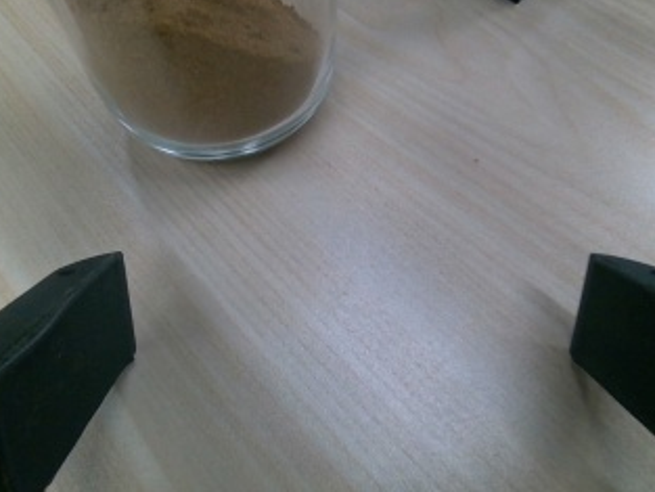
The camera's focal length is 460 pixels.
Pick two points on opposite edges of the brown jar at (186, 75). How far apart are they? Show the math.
True size: about 7.5 cm
Opposite edges: (88, 75), (331, 75)
Size in the image = 331 - 88 = 243 px
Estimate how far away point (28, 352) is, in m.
0.061
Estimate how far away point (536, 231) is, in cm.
14.7
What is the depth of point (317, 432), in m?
0.121
